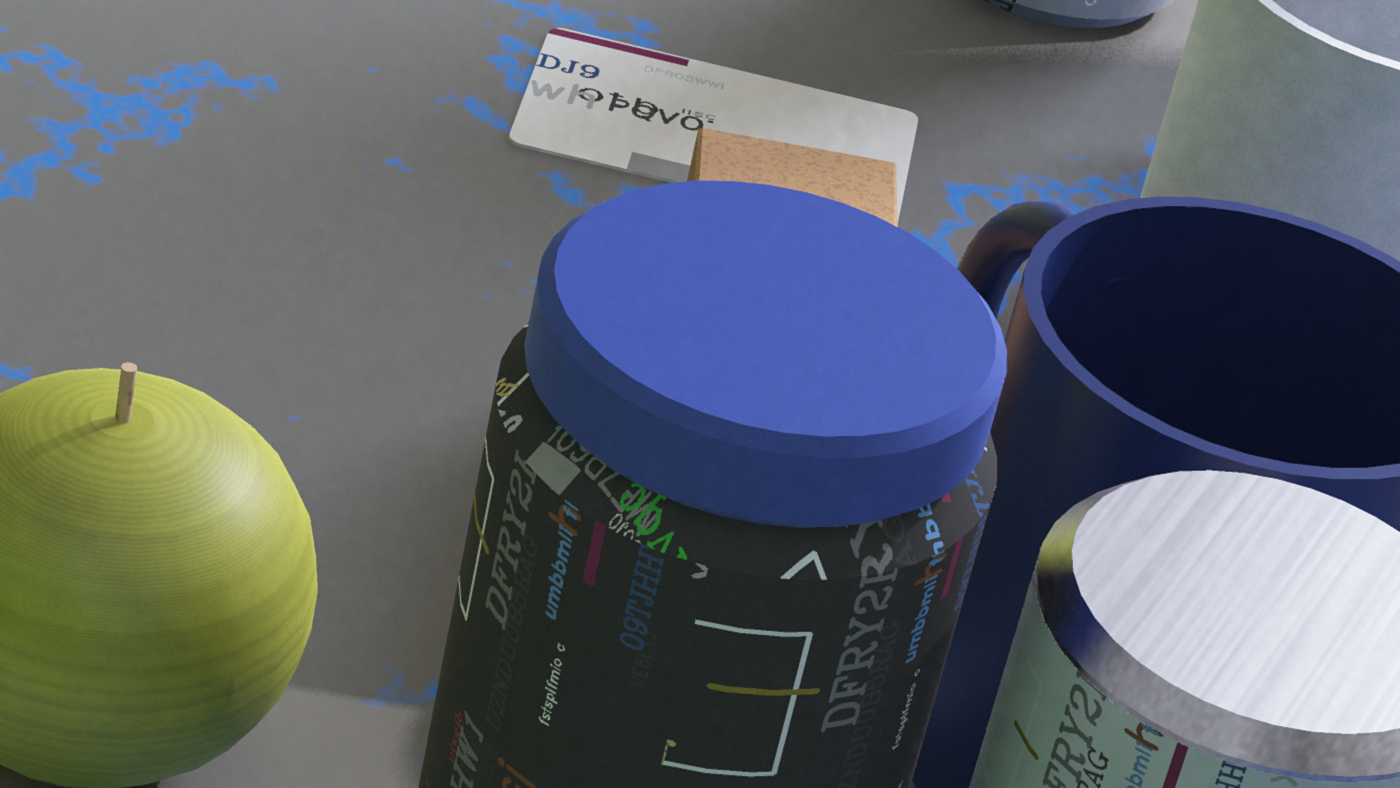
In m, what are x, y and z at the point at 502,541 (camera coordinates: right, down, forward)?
(-0.027, 0.020, 0.531)

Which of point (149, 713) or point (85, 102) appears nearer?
point (149, 713)

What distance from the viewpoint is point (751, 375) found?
512 millimetres

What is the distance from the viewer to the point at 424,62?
2.805 feet

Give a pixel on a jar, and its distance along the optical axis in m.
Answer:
[721,503], 0.507 m

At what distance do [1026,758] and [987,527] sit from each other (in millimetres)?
118

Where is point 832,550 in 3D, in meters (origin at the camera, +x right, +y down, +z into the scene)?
(0.018, 0.021, 0.513)

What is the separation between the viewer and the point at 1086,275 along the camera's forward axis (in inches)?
26.38

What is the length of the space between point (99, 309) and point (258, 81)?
0.324 ft

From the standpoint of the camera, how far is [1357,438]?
2.243 ft

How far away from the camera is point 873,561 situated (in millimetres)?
515

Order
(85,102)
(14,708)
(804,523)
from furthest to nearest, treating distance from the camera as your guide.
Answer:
(85,102) → (14,708) → (804,523)

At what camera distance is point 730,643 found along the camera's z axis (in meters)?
0.52

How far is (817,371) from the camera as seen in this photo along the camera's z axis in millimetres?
516

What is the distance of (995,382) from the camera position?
52.4 centimetres

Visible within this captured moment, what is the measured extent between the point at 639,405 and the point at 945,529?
0.05 meters

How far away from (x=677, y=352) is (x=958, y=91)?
387mm

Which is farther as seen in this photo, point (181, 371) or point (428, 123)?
point (428, 123)
